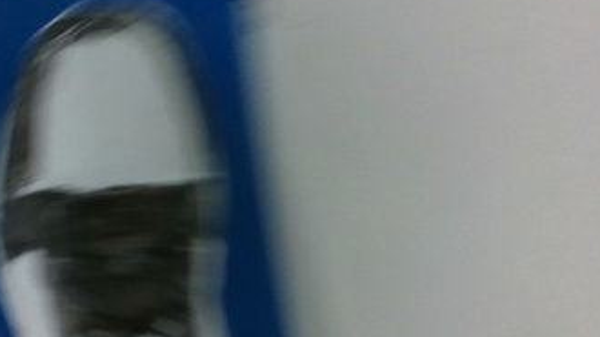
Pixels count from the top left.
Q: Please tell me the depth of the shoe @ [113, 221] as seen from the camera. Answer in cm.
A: 16.9 cm
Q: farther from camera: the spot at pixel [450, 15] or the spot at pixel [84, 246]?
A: the spot at pixel [450, 15]
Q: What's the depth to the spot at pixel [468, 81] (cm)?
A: 26.6 cm
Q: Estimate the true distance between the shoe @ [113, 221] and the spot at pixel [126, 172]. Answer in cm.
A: 1.1 cm
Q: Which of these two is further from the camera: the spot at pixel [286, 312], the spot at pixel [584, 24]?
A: the spot at pixel [584, 24]
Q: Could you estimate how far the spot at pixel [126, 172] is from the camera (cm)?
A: 17.2 cm
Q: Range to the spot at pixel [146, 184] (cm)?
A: 17.4 cm
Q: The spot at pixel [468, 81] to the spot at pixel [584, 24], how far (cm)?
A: 4.6 cm
